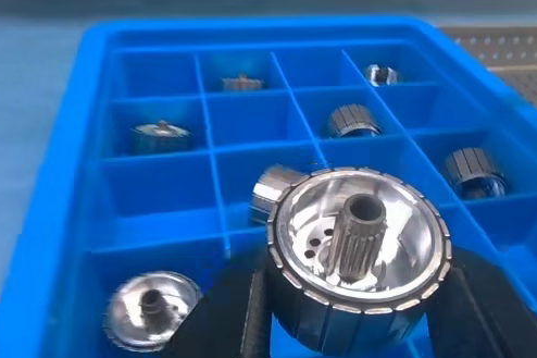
the shiny toothed roller at (361, 248) grasp width:
3.7 centimetres
foreground pick, the blue tray vs the shiny toothed roller at (361, 248):
the shiny toothed roller
